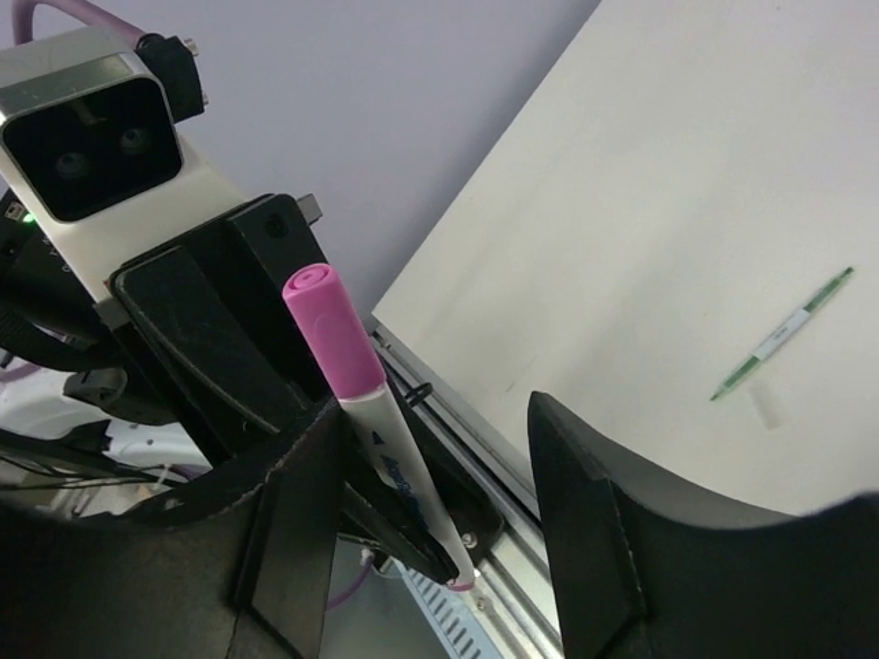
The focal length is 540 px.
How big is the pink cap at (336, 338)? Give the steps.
Physical size ~ 3.2 cm
Opposite edges: (302, 270), (364, 392)
Size in the image = sqrt((364 - 302)**2 + (392 - 270)**2) = 137 px
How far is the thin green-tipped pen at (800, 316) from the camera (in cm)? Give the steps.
Physical size ~ 13.9 cm
Opposite edges: (712, 399), (852, 268)
Size in the image = sqrt((852 - 712)**2 + (399 - 268)**2) = 192 px
Distance = focal length * physical size / size in the image = 540 * 13.9 / 192 = 39.1 cm
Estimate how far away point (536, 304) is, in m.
0.574
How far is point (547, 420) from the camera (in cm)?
12.2
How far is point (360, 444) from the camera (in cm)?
13.9
